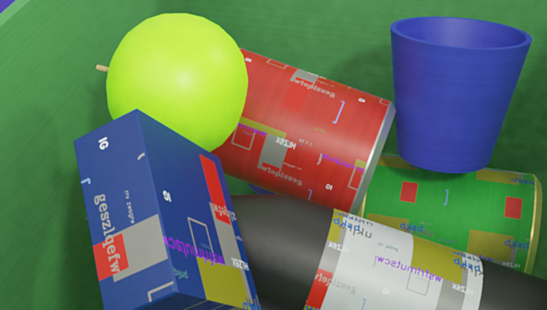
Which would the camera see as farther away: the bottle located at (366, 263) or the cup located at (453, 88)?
The cup, it's more distant.

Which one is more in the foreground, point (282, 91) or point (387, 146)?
Should be point (282, 91).

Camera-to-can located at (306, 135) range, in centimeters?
Estimated at 39.5 cm.

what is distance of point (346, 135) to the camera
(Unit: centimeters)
I'd estimate 39.3 cm.

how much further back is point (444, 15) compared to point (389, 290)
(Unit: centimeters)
Around 17.3 cm, I think.

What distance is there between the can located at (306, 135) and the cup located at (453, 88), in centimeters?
I'd say 8.2 cm.

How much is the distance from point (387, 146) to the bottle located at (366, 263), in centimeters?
Just about 26.4 cm.

